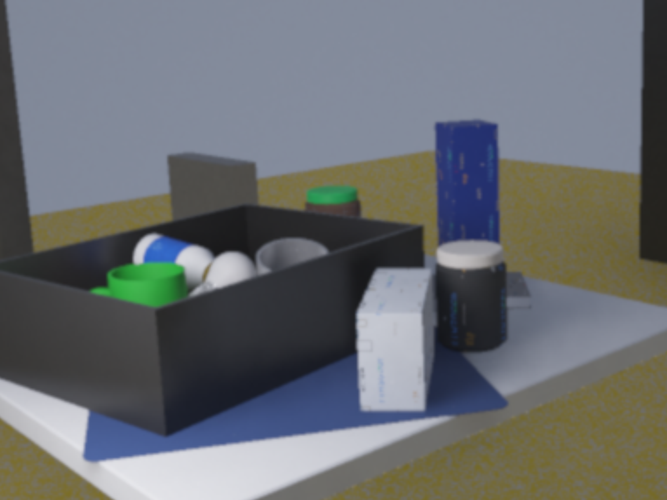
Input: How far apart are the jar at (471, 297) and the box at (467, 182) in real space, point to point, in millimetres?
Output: roughly 313 millimeters
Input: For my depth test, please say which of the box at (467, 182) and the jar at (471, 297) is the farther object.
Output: The box is the farther one.
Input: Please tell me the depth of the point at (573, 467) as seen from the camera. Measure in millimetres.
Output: It's about 2299 millimeters away.
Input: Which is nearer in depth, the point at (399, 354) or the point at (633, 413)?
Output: The point at (399, 354), I think.
